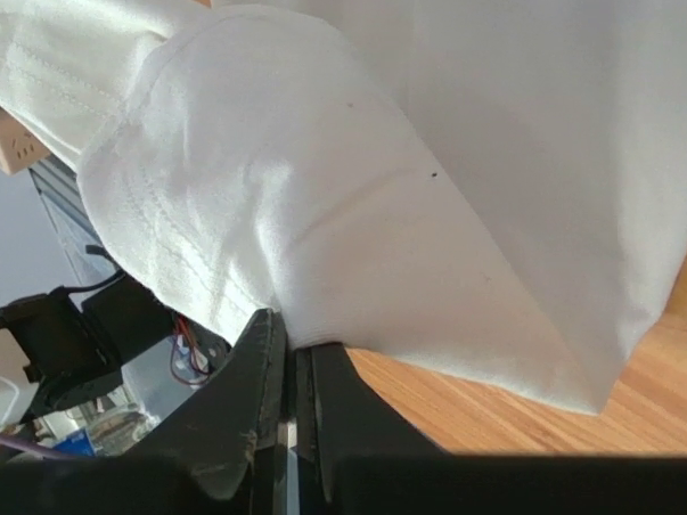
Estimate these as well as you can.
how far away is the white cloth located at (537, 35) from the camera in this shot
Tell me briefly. Close to 8.1 inches.
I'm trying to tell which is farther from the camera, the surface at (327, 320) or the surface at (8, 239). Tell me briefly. The surface at (8, 239), it's more distant.
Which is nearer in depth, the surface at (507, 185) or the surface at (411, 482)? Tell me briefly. the surface at (411, 482)
